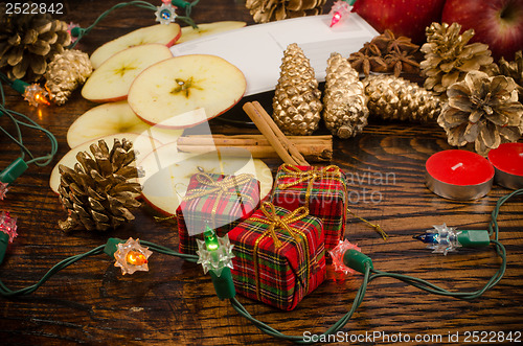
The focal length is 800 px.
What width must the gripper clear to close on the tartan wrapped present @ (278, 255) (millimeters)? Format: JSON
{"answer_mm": 43}
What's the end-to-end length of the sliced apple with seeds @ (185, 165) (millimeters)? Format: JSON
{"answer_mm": 74}
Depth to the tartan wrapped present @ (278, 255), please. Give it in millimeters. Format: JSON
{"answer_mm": 366}
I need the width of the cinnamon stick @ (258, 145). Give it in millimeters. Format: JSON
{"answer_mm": 14}
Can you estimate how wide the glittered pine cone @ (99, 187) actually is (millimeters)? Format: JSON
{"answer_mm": 46}
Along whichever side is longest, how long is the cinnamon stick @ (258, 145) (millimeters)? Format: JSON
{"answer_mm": 91}
